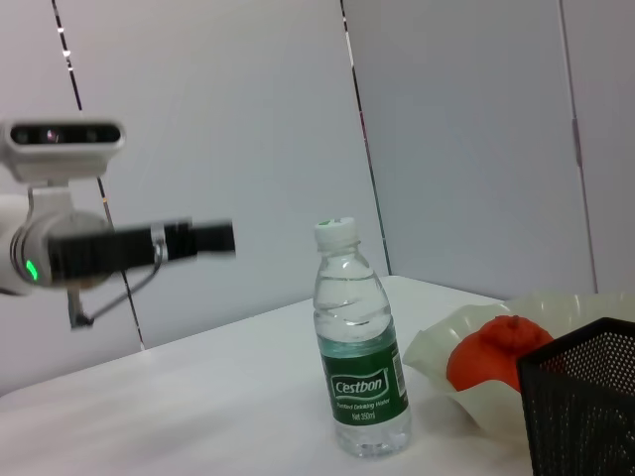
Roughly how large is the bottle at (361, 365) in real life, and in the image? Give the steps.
Real size ≈ 17.6 cm
Opposite edges: (334, 220), (379, 455)
Size in the image = √((379 − 334)² + (455 − 220)²) = 239 px
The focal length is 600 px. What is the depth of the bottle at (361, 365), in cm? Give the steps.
Distance from the camera = focal length × real size ÷ size in the image = 600 × 17.6 ÷ 239 = 44.2 cm
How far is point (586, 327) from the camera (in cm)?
33.6
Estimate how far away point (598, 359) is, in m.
0.343
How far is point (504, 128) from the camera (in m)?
0.671
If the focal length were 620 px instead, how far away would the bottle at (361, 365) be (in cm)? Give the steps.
Distance from the camera = focal length × real size ÷ size in the image = 620 × 17.6 ÷ 239 = 45.7 cm
